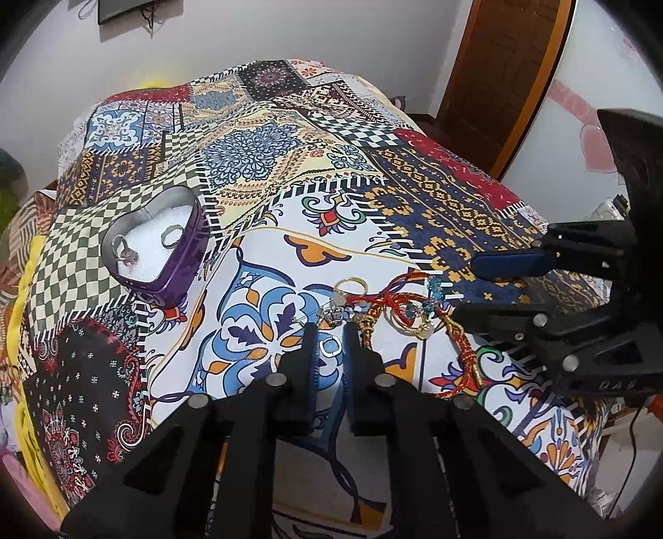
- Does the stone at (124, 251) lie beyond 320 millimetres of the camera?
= No
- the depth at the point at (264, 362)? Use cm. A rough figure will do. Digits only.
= 11
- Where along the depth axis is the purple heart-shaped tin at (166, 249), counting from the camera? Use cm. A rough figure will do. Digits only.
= 16
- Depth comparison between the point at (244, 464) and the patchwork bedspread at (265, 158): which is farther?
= patchwork bedspread at (265, 158)
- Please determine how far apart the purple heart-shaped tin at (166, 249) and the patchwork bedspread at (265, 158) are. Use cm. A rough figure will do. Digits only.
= 15
